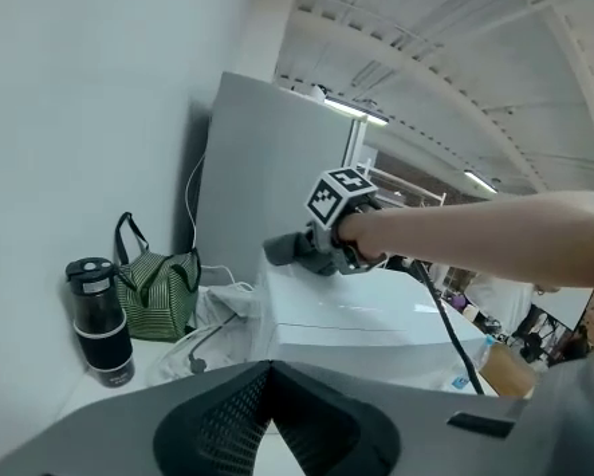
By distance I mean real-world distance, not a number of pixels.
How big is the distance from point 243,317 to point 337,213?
0.36 m

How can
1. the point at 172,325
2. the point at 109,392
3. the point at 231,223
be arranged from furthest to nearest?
the point at 231,223, the point at 172,325, the point at 109,392

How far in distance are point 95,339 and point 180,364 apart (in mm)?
180

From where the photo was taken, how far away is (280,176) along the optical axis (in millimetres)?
739

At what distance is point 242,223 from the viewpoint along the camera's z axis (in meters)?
0.74

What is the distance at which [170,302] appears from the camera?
35.9 centimetres

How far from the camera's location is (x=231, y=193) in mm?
710

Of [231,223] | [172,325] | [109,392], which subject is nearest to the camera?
[109,392]

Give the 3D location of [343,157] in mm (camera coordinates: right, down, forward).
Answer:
(187, -318, 774)

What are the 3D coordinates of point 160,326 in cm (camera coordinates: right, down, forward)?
(-29.0, 18.8, 35.1)

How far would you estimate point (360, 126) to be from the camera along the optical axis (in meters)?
0.74

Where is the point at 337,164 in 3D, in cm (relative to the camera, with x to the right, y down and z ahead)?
(16.0, -29.1, 77.9)

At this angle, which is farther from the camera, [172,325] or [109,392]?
[172,325]

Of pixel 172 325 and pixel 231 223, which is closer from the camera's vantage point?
pixel 172 325

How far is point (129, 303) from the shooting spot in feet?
1.09

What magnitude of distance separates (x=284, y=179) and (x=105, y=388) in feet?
2.55

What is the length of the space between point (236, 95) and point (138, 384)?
2.826 ft

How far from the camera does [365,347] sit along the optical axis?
0.21 meters

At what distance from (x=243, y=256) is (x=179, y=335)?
0.43 m

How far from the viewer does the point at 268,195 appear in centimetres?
74.4

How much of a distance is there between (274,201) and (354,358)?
629 millimetres

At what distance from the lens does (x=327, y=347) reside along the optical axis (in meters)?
0.20
